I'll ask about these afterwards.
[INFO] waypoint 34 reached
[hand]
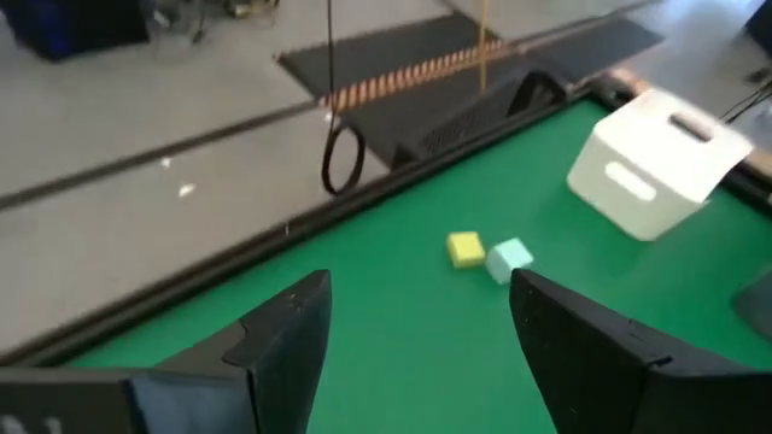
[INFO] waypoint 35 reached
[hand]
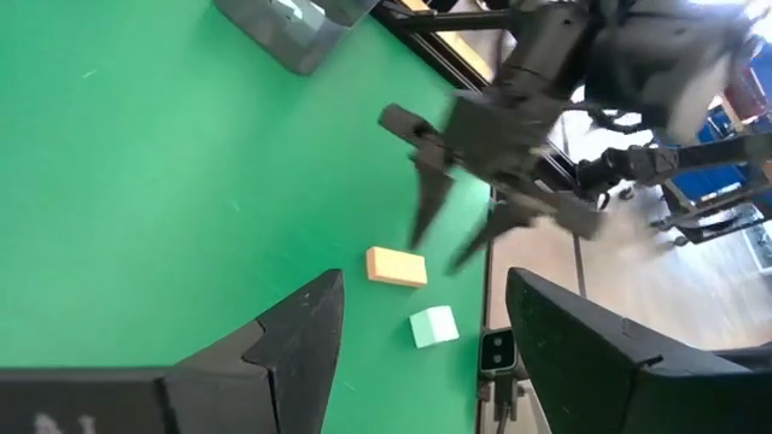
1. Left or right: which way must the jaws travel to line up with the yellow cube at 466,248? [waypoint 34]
Right.
